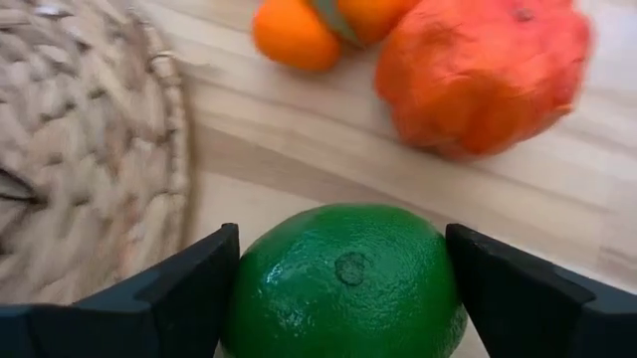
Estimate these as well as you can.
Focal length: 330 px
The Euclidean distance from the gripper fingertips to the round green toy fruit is 33 millimeters.
